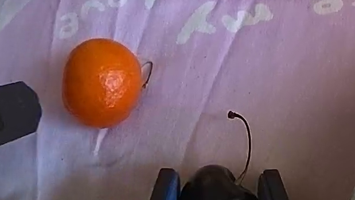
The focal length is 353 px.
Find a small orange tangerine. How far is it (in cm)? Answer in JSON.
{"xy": [103, 81], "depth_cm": 13.3}
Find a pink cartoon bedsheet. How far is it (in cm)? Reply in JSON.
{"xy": [266, 48], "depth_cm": 15.3}
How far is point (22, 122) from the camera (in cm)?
10.9
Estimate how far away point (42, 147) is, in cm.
15.4
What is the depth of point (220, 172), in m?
0.115
